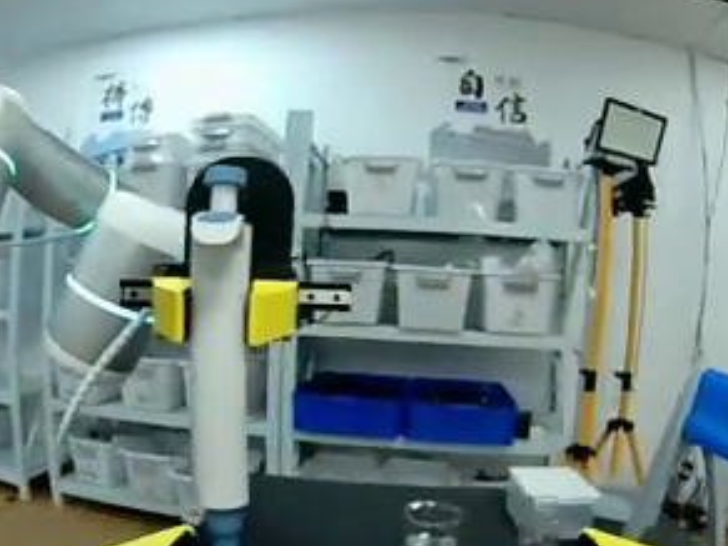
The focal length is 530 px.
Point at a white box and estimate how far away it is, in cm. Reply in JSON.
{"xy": [432, 292], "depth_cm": 189.0}
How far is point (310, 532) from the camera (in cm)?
66.3
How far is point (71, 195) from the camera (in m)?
0.59
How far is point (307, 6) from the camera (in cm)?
235.7
